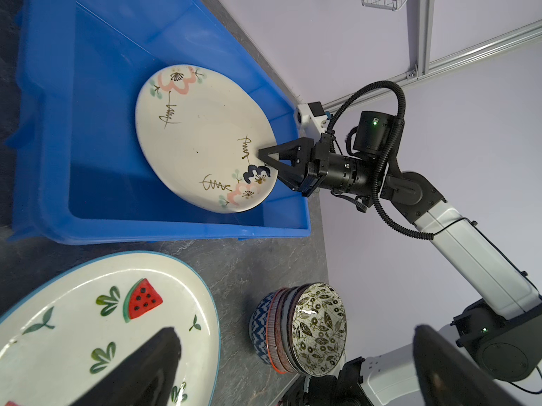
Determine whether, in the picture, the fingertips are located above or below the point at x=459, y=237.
below
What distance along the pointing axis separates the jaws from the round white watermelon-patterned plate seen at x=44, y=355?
4.3 centimeters
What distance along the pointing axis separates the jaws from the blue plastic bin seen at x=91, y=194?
14.0 centimeters
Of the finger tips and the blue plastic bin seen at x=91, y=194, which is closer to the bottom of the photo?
the finger tips
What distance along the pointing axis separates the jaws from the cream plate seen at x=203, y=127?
28.3 centimeters
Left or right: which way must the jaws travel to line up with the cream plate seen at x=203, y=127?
left
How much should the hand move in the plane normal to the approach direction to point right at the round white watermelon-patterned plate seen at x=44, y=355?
left 16.7 centimeters, down 7.0 centimeters
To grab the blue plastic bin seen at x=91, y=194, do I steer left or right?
left
